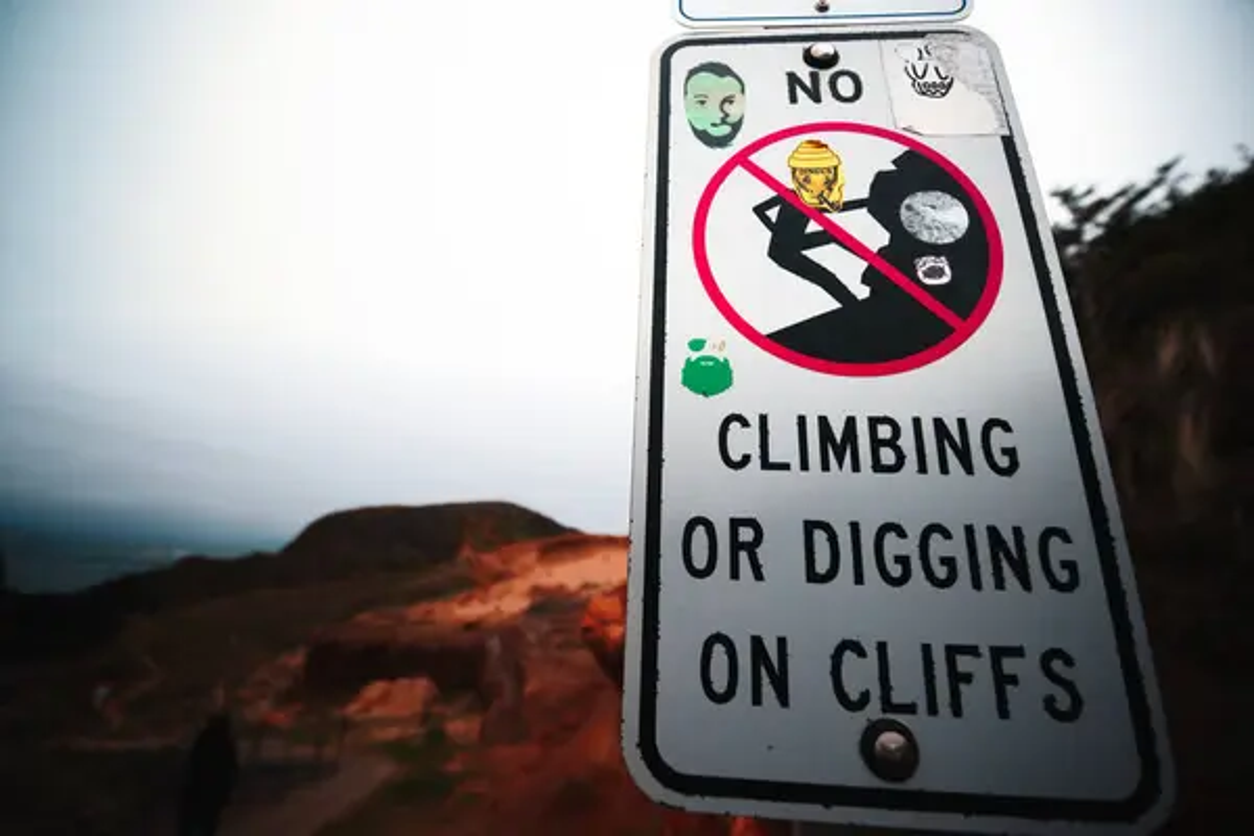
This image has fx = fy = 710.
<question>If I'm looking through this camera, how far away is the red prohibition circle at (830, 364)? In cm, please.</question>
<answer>Somewhere near 53.3 centimeters.</answer>
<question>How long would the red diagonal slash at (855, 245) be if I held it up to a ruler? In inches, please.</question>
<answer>Approximately 8.3 inches.</answer>
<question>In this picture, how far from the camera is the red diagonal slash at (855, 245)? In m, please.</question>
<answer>Around 0.573 meters.</answer>
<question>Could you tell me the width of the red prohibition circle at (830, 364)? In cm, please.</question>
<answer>Approximately 23.8 centimeters.</answer>
